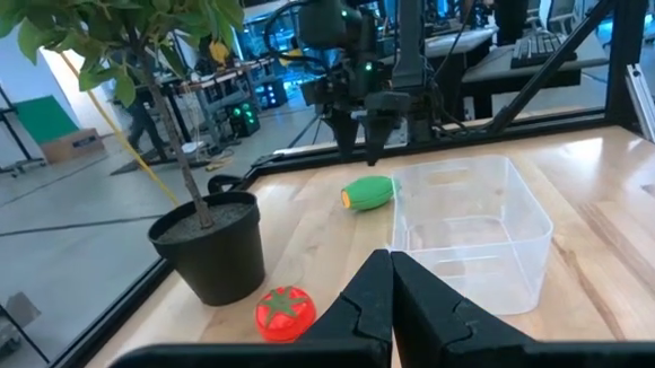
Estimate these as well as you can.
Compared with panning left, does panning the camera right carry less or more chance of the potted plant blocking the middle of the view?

less

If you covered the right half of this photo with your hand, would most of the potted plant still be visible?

yes

